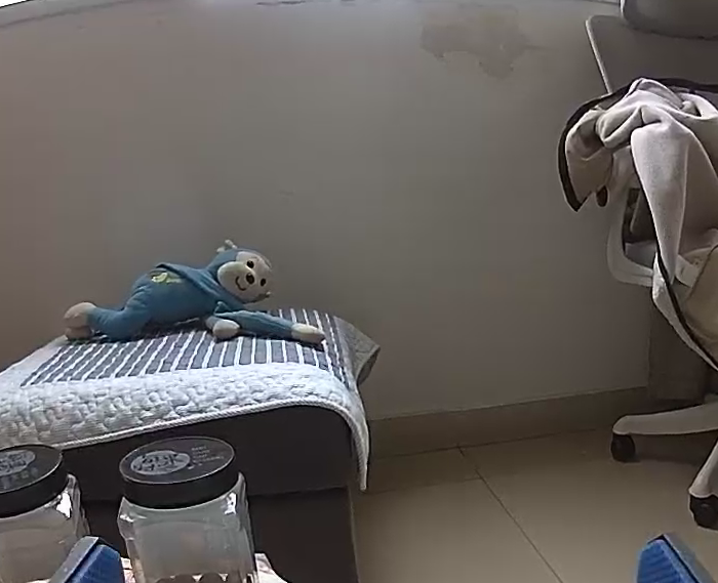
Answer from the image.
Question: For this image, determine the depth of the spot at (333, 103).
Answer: 1.30 m

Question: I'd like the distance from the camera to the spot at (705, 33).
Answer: 1.28 m

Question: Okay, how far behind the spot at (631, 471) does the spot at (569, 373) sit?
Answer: 0.25 m

